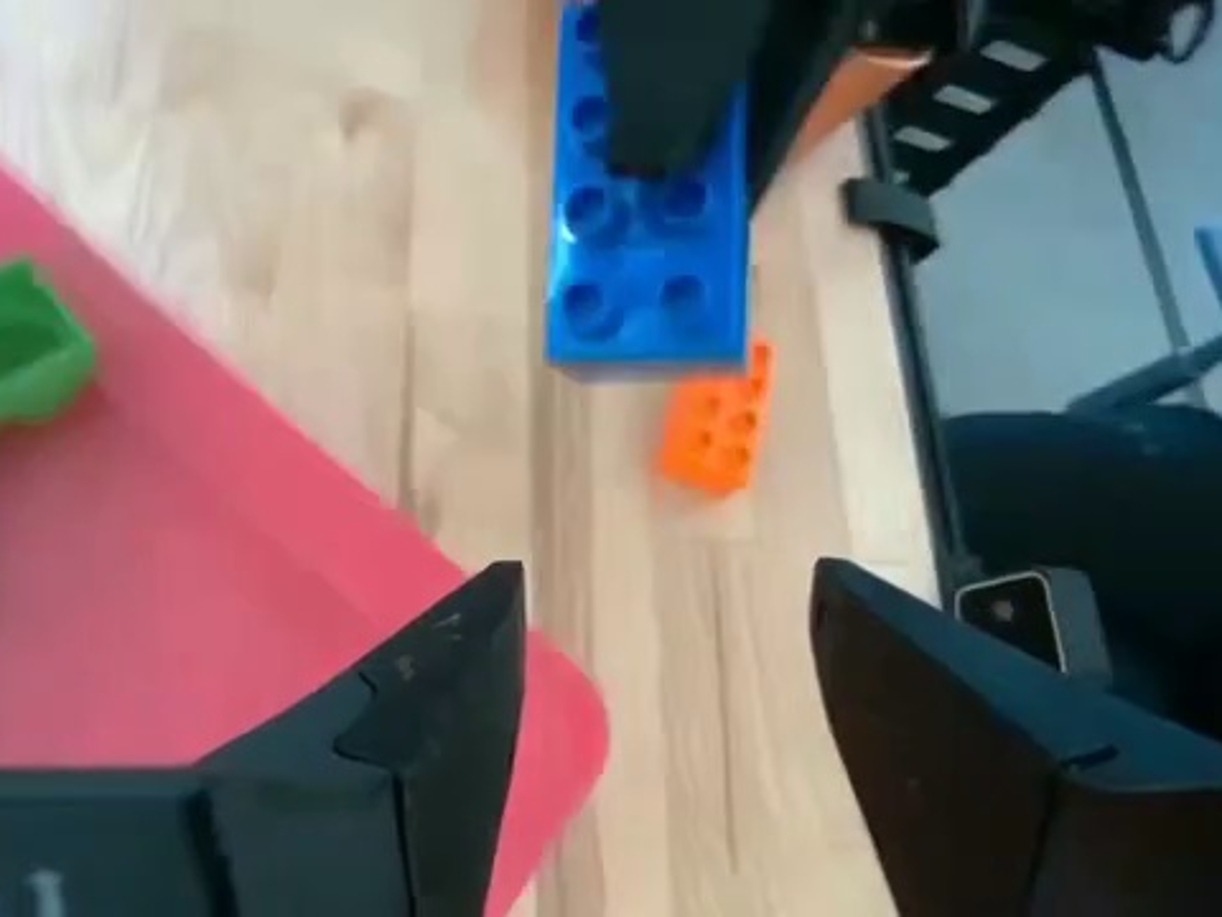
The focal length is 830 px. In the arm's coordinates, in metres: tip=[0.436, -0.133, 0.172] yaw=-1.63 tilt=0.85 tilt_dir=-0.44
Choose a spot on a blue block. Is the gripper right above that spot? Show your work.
Blue block: at (645, 217)
Going straight down, the gripper lands at: (404, 740)
Gap right in the picture ≈ -0.005 m, ignoring height (the point only appears right of the landing spot because of the viewpoint)
Gap up in the picture ≈ 0.060 m
Picture right, in the arm's axes = (cos(yaw), sin(yaw)) = (cos(-1.63), sin(-1.63)) = (-0.059, -0.998)
Picture up, in the arm's axes = (-sin(yaw), cos(yaw)) = (0.998, -0.059)
Move = gap right × picture right + gap up × picture up = -0.005 × (-0.059, -0.998) + 0.060 × (0.998, -0.059) = (0.060, 0.001) m
Target = tip + move = (0.436, -0.133) + (0.060, 0.001) = (0.496, -0.132) m
Distance to move = √(0.060² + 0.001²) = 0.060 m
Lined up (within 0.02 m)? 0.060 ≥ 0.02, so no
